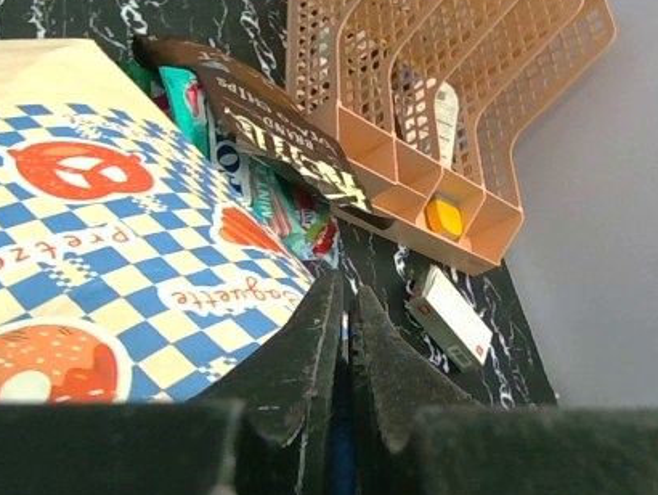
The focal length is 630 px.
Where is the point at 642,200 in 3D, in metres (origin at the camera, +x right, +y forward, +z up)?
(0.419, 0.817, 0.063)

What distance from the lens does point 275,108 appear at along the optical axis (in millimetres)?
528

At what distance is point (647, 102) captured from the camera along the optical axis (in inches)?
31.98

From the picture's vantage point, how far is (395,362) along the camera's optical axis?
0.304 ft

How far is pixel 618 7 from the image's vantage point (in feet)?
2.762

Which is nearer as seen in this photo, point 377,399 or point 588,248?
point 377,399

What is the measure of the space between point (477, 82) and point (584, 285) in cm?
32.2

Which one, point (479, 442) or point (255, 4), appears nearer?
point (479, 442)

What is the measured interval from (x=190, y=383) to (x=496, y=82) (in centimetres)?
73.4

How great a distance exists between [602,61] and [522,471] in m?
0.948

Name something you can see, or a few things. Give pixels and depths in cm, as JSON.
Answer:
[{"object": "small white-and-red box", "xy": [453, 315], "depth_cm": 72.1}]

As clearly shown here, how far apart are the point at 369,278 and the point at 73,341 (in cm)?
54.0

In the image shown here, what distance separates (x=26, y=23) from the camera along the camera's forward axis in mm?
528

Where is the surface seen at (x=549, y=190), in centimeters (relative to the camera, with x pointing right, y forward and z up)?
(32.6, 91.2, 8.4)

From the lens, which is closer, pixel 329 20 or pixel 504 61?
pixel 329 20

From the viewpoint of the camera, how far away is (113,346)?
17.7cm

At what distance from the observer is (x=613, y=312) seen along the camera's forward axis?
2.774ft

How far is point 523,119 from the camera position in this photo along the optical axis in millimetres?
845
